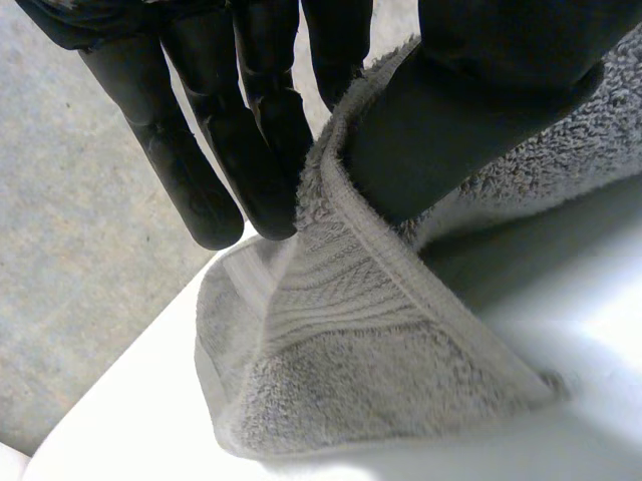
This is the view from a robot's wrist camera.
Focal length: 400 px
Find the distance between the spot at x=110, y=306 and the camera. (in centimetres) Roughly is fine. 64
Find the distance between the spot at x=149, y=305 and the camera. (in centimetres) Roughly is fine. 66
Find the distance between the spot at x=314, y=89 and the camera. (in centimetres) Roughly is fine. 75
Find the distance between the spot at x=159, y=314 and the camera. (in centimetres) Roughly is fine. 67
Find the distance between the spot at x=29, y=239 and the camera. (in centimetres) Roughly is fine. 58
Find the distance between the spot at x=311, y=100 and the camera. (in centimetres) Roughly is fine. 75
